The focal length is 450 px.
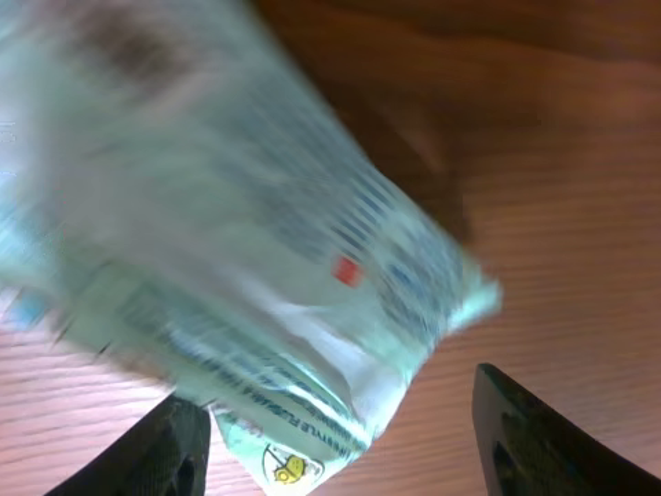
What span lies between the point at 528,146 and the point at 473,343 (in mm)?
68

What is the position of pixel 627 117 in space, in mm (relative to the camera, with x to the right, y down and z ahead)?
(85, -37, 128)

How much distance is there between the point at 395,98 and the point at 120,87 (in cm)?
6.1

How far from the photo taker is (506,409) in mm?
76

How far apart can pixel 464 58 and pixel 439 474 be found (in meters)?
0.159

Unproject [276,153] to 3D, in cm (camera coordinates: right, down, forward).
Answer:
(-1.2, -2.1, 10.0)

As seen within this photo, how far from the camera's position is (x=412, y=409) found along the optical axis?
0.529 feet

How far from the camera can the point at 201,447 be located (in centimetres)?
8.7

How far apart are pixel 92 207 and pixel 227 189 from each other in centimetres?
2.7

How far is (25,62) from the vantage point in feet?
0.270

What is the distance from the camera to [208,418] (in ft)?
0.302

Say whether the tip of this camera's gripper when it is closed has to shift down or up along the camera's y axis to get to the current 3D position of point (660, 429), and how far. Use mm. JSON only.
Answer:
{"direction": "down", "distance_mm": 52}

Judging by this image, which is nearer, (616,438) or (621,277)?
(621,277)

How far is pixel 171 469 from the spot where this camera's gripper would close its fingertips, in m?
0.034

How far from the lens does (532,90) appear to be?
0.117 m

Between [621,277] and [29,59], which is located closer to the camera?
[29,59]

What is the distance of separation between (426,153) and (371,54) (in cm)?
2.9

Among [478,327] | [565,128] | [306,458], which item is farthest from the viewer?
[478,327]

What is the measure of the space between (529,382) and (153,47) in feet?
0.546

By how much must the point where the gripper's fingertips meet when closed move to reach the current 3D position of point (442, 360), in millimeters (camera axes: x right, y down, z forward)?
(40, 4, 59)

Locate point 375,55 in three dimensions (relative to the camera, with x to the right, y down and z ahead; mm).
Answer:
(10, -44, 103)

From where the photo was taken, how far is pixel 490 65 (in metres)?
0.111

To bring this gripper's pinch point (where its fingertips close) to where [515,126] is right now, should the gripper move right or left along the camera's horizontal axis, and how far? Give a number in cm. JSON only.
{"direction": "right", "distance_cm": 5.1}

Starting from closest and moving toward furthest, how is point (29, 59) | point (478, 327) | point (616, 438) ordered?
point (29, 59), point (478, 327), point (616, 438)

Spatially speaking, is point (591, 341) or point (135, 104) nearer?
point (135, 104)

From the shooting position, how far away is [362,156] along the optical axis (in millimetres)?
110

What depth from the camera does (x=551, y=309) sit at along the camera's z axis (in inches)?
6.14
